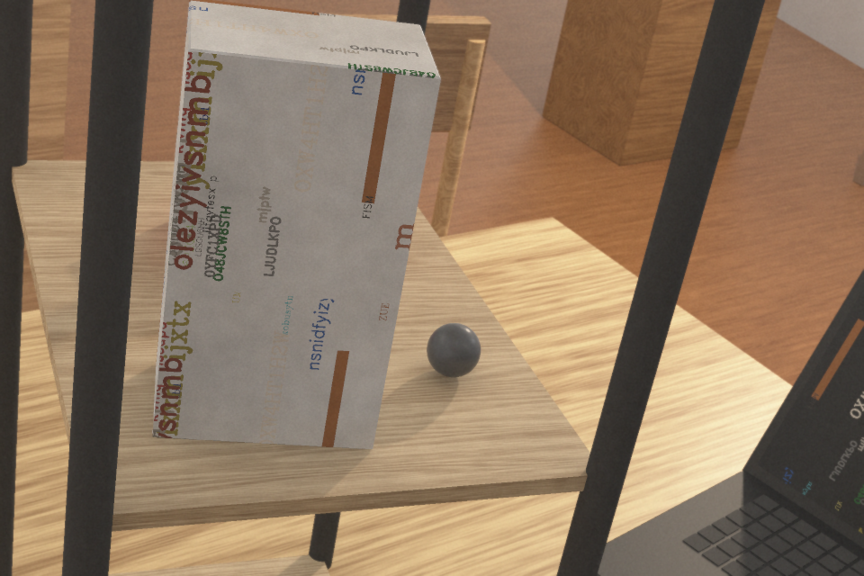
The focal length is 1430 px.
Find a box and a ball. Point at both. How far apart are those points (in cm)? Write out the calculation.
Box: pixel (289, 223), depth ≈ 55.2 cm
Ball: pixel (454, 350), depth ≈ 65.9 cm
Offset in the image plane ≈ 8.5 cm
Depth offset = 65.9 - 55.2 = 10.7 cm
Distance = √(offset in the image plane² + depth offset²) = √(8.5² + 10.7²) = 13.7 cm
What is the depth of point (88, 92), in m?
3.739
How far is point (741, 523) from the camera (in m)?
1.136
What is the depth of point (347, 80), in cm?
52.6
